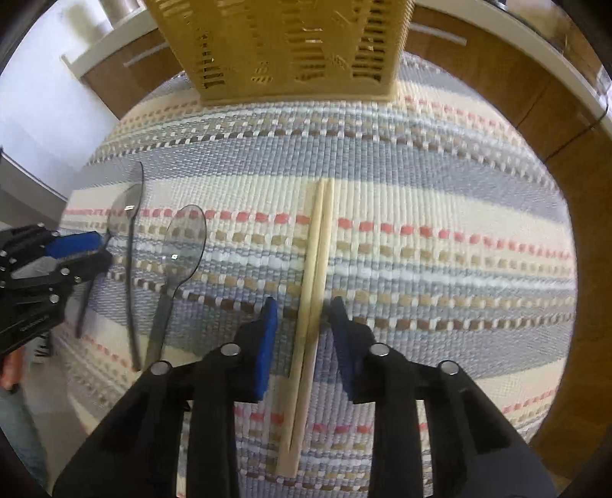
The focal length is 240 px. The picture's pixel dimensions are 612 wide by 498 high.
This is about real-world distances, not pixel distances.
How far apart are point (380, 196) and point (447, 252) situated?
56mm

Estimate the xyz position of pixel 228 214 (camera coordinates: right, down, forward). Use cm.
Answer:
(-5.1, -2.3, 14.8)

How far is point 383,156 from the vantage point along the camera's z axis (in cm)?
14.8

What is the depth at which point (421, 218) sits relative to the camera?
135mm

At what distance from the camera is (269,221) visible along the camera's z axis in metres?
0.144

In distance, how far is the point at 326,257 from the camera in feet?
0.444

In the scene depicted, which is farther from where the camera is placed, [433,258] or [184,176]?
[184,176]

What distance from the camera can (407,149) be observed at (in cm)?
14.8

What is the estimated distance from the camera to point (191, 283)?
0.460 feet

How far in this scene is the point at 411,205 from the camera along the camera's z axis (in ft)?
0.453

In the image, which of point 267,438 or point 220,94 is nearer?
point 267,438

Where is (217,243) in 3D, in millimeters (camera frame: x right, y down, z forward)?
(-57, -4, 145)

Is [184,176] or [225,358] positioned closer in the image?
[225,358]

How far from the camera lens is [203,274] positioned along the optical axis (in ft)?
0.462

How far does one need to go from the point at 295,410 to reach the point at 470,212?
171 mm

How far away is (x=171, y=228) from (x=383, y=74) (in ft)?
0.648

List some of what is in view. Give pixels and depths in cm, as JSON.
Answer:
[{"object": "chopsticks", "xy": [316, 291], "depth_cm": 13.1}, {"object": "basket", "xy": [283, 50], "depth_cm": 12.2}]

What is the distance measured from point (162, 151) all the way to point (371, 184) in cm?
18.2
